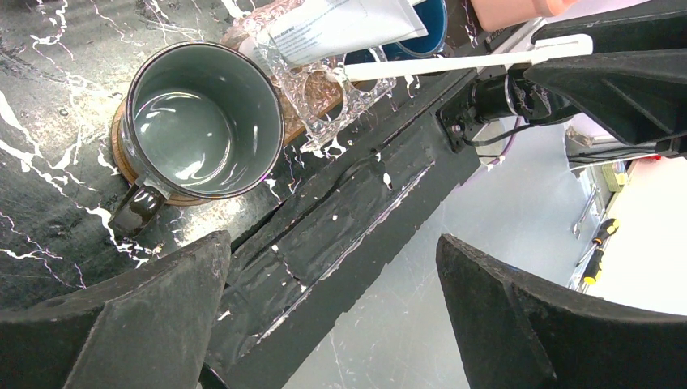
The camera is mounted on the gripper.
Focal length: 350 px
Is the gripper lined up with the grey mug to within 0.046 meters? True or false? Answer: false
What forward distance along the tool axis separates the fingertips from the grey mug? Answer: 0.136 meters
